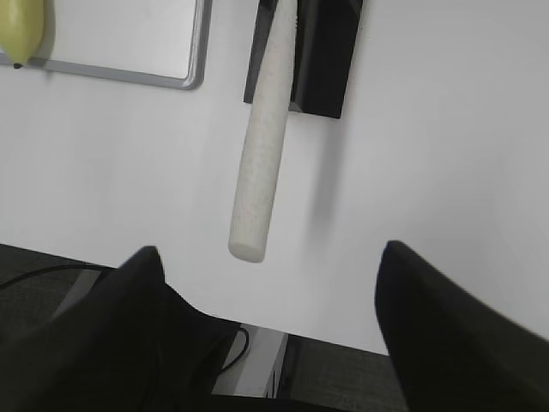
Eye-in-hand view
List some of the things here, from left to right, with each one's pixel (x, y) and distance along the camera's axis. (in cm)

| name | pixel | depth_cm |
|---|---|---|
| yellow banana | [21, 21] | 31.5 |
| white tray | [160, 43] | 33.4 |
| white cylindrical stick | [256, 189] | 19.5 |
| black box | [328, 29] | 32.0 |

